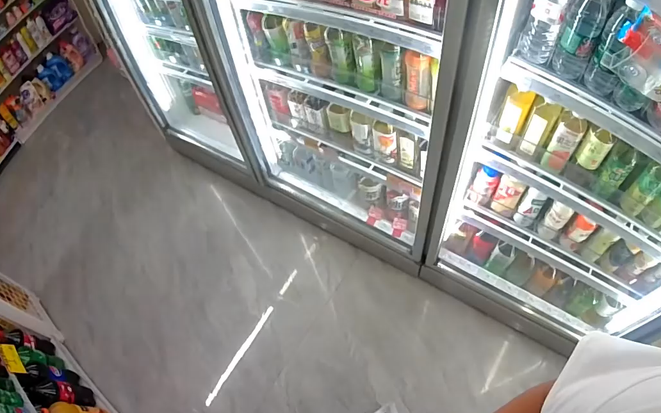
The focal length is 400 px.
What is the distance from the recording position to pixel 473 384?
118.0 cm

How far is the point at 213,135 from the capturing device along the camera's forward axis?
5.915 feet

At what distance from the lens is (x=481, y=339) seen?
4.152ft

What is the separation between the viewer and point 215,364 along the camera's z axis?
4.376 ft

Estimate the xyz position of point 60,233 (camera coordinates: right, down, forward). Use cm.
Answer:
(-146.7, 9.3, 174.9)

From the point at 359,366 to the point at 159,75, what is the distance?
143.4 cm

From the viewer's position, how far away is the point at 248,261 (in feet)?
4.869

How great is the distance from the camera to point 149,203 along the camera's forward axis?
66.70 inches

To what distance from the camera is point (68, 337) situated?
1366 millimetres

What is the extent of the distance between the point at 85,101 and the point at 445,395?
262.1 centimetres

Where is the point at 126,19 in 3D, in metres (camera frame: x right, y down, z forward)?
(-0.840, -0.758, 1.293)

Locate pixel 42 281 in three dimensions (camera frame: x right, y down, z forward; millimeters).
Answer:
(-1501, 316, 1592)

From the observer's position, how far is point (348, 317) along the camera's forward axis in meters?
1.366

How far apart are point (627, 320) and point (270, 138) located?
1.329 meters

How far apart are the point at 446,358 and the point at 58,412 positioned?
134.1 centimetres

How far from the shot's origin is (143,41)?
1415mm
